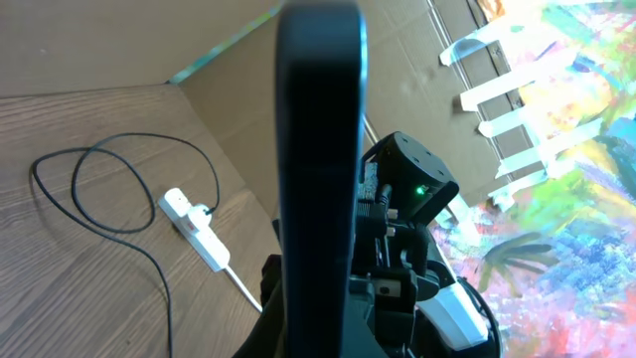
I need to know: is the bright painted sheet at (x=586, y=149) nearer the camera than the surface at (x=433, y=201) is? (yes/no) no
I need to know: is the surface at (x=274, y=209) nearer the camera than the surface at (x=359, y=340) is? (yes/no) no
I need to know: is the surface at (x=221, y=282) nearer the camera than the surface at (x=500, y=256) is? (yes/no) yes
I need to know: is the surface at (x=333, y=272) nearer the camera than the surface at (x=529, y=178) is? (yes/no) yes
